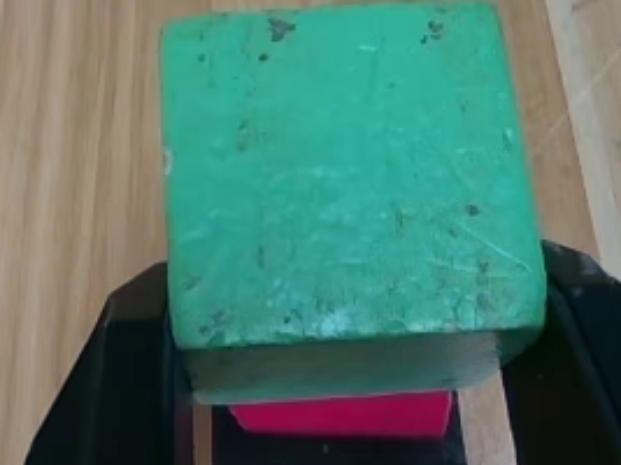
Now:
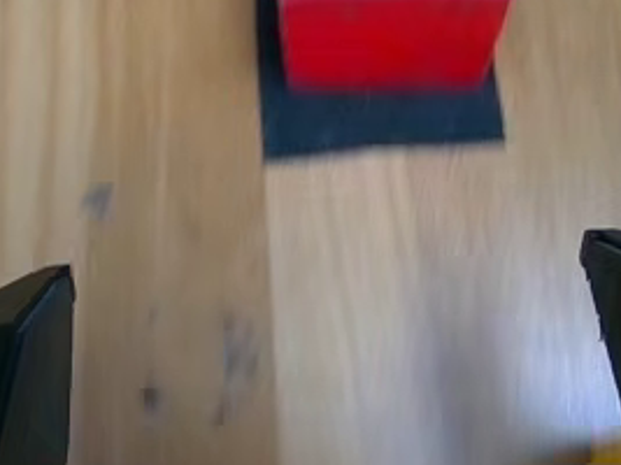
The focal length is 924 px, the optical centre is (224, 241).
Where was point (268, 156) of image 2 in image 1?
out of view
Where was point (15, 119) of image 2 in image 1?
out of view
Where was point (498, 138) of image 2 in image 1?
out of view
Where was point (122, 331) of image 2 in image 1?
out of view
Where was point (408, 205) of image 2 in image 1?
out of view
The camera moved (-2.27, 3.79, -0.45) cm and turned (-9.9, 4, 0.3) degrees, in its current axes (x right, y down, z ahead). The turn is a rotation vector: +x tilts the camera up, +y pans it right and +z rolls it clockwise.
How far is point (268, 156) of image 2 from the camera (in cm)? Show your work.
In image 1: out of view, so can't triangulate
Depth by eye: about 19.0 cm
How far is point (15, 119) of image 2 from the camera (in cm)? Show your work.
In image 1: out of view, so can't triangulate
Depth by eye: about 19.8 cm
